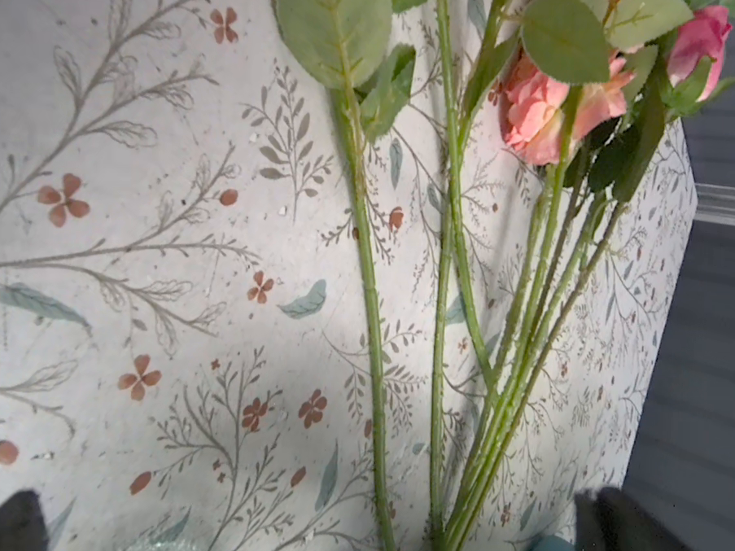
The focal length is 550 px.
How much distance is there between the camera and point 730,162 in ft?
2.609

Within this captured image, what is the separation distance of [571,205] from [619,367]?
13.63 inches

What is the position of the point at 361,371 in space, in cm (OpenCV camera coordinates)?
(-0.4, 4.3, 27.9)

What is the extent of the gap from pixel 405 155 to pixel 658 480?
2.371ft

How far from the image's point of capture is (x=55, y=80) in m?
0.138

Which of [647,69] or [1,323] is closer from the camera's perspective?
[1,323]

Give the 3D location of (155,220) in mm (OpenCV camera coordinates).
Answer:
(-70, -17, 172)

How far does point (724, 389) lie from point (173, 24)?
2.844ft

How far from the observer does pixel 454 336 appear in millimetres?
346

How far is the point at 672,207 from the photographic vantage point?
2.361ft

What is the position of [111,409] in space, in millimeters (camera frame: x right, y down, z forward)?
(-84, 40, 176)

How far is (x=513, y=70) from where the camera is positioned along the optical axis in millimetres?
327

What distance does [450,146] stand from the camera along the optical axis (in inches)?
11.02

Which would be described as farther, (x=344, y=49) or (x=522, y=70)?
(x=522, y=70)

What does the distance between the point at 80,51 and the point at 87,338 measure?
0.262 feet

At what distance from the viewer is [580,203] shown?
0.368m

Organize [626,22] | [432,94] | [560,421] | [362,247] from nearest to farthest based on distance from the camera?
[362,247]
[432,94]
[626,22]
[560,421]

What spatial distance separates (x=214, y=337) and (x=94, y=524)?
2.64 inches

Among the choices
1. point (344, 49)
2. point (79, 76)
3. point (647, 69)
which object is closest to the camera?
point (79, 76)

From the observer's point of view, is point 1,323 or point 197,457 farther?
point 197,457

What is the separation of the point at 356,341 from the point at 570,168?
0.620 feet

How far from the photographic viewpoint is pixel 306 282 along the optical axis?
234 mm

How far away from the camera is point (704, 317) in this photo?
84.9 centimetres
